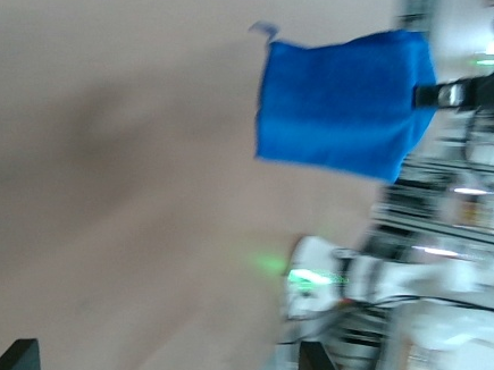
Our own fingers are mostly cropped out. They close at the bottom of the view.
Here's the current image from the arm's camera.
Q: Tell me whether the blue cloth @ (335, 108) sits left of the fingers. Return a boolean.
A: false
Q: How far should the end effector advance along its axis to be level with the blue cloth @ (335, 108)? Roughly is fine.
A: About 26 centimeters, forward only.
